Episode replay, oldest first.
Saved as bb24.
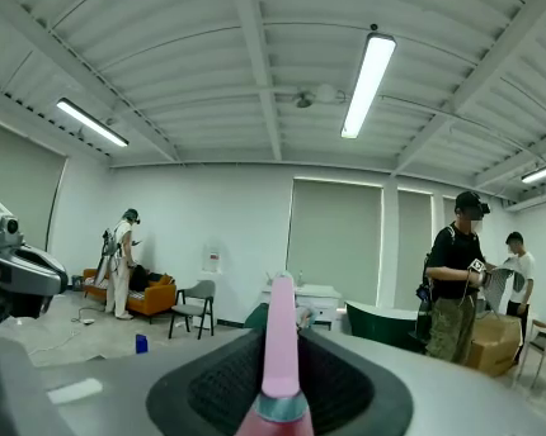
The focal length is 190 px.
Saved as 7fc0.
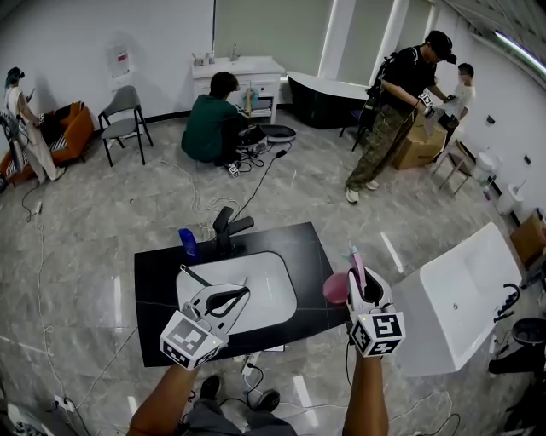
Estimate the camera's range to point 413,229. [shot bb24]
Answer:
around 9.6 feet
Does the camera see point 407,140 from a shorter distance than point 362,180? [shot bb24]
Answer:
yes
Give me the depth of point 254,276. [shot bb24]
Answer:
around 9.8 feet
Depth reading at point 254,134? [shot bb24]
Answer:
around 9.1 feet
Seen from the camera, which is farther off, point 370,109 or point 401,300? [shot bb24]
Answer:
point 401,300
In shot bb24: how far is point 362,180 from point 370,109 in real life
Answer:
around 4.6 feet
